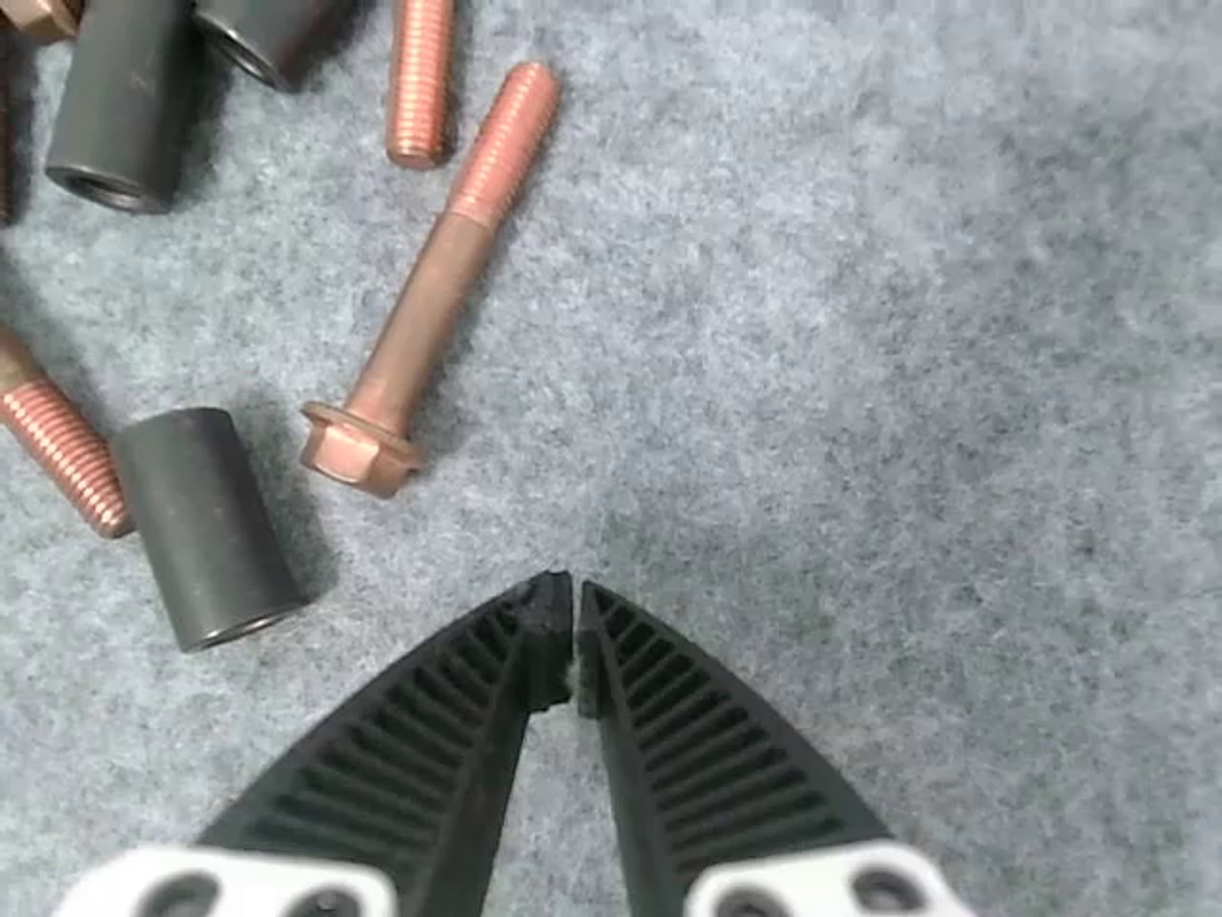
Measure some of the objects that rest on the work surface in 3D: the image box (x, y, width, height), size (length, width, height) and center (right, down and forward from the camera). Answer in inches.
- copper flange bolt: [302, 63, 257, 436]; [2.9, 0.6, 0.6]; [-1.0, -1.2, 5.5] in

